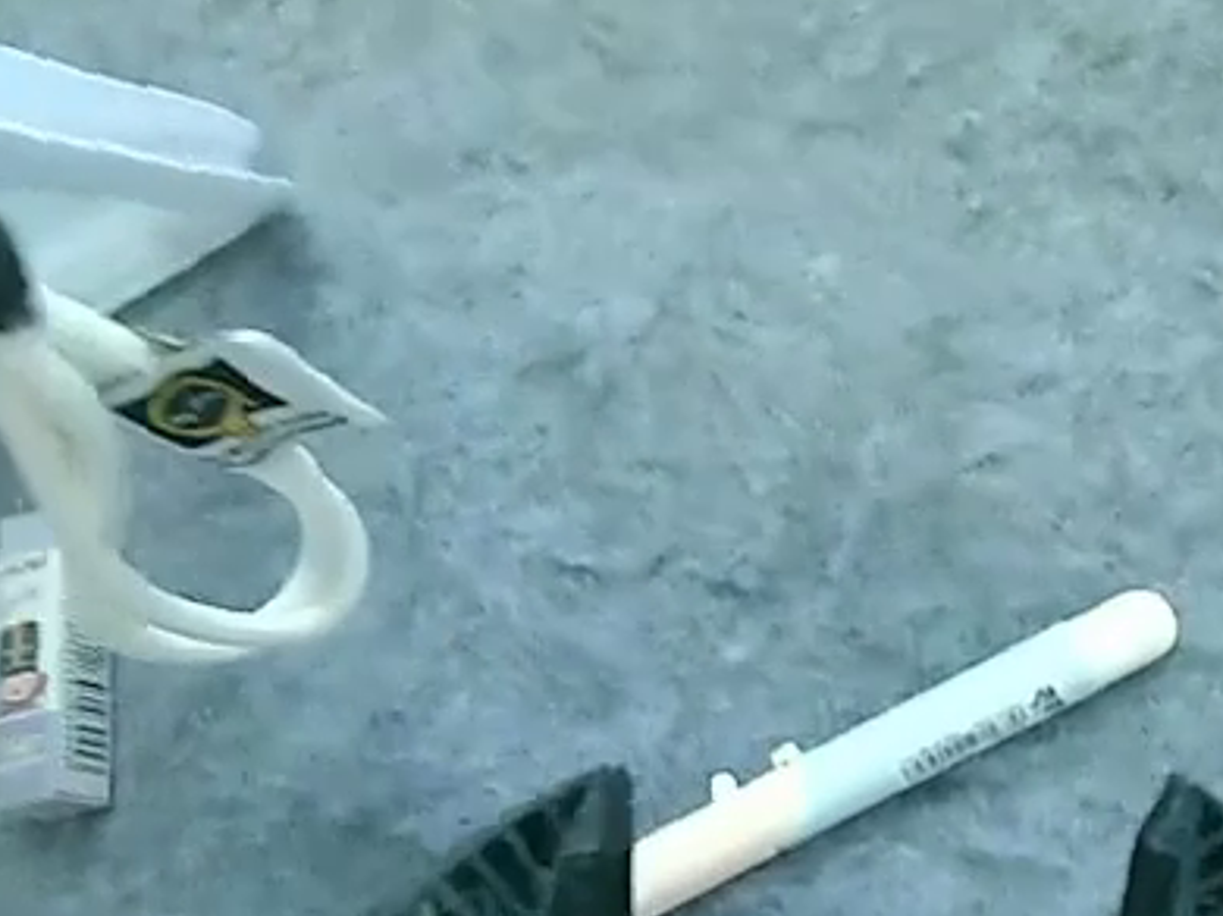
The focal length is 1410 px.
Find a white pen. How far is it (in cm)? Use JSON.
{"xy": [907, 751], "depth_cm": 21.6}
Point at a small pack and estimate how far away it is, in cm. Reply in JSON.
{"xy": [42, 657], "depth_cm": 26.7}
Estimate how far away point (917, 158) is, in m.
0.254
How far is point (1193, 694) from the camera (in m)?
0.211
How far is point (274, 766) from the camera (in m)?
0.259
